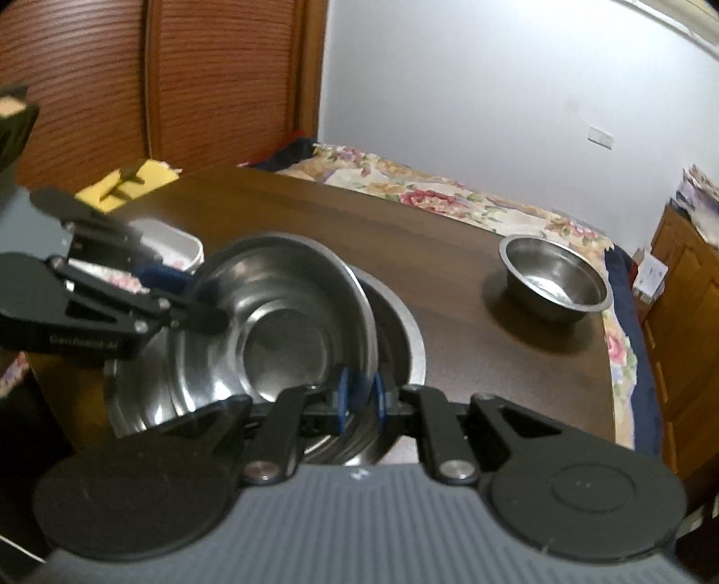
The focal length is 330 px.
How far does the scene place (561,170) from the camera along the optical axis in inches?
67.22

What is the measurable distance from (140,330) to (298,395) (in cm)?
8.5

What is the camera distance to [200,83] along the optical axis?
0.84 meters

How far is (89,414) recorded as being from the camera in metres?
0.17

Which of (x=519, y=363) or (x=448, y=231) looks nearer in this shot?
(x=519, y=363)

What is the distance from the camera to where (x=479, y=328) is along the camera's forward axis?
0.906ft

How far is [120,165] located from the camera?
751 mm

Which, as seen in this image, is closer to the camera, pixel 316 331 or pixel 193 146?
pixel 316 331

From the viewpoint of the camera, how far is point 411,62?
1776 millimetres

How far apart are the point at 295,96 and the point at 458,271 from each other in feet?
4.32

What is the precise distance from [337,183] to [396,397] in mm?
1237

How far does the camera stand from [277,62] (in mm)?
1097

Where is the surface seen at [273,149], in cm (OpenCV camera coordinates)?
(-39.2, -64.1, 134.2)

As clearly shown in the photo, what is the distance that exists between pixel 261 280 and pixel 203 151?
3.588 ft

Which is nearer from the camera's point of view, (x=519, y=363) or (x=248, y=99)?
(x=519, y=363)

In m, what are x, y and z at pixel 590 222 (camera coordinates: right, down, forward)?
(1.494, -0.470, 1.763)

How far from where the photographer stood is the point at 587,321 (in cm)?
29.5

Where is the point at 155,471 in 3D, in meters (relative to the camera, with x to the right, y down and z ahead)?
(-0.040, 0.035, 0.049)

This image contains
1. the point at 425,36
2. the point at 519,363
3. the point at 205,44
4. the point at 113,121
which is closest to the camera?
the point at 519,363

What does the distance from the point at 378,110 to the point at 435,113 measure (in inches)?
16.14

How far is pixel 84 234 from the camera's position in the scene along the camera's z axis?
0.438 ft

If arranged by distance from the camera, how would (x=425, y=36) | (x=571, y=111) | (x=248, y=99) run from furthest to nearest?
1. (x=425, y=36)
2. (x=571, y=111)
3. (x=248, y=99)

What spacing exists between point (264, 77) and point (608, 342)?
148.2 cm
